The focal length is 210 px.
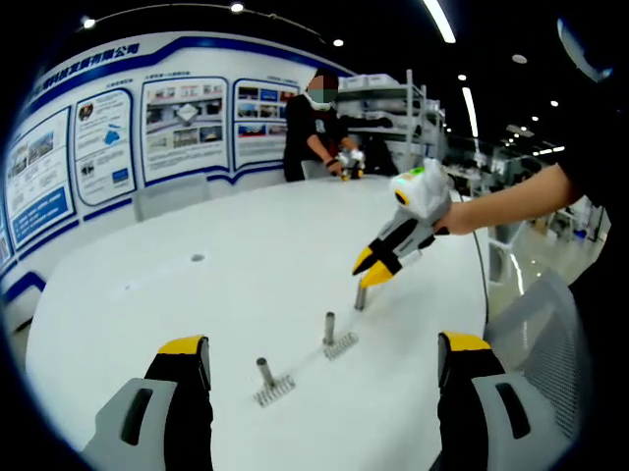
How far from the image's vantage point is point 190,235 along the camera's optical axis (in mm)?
581

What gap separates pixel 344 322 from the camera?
30.8 centimetres

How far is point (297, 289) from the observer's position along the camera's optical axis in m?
0.379

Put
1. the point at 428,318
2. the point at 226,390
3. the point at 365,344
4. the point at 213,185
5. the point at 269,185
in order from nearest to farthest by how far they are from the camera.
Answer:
the point at 226,390, the point at 365,344, the point at 428,318, the point at 213,185, the point at 269,185

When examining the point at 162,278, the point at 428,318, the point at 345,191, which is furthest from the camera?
the point at 345,191

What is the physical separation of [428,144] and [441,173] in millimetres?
3477

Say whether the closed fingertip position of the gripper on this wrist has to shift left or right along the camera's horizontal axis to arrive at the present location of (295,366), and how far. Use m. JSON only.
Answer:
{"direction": "left", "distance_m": 0.036}

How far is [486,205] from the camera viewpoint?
0.768 ft

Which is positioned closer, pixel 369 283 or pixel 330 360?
pixel 330 360

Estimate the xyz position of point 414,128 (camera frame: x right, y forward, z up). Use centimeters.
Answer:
(115.4, 210.2, 138.0)

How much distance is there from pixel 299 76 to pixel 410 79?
4.856 feet

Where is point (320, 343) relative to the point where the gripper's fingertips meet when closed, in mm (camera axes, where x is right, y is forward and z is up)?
(-2, 156, -89)

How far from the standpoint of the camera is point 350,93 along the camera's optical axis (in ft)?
7.437

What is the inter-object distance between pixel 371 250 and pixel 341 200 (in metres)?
0.665

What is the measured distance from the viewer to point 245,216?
743 mm

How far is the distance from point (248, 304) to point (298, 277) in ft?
0.391

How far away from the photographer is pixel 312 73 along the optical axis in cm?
227.0

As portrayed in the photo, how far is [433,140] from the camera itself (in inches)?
106.42

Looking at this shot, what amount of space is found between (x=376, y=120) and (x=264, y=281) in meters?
2.379

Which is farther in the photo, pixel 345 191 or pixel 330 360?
pixel 345 191

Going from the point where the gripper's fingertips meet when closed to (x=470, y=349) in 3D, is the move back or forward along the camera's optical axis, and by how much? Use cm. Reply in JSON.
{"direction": "back", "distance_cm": 4.4}

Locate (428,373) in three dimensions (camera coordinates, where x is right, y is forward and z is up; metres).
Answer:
(0.146, 0.211, -0.180)

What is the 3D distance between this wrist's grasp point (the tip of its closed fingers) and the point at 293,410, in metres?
0.152

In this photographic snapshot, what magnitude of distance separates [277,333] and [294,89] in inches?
112.90

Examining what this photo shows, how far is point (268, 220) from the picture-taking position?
707 mm

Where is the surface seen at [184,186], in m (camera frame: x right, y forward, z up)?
(-0.690, 0.873, 0.272)

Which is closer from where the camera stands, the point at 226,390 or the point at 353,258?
the point at 226,390
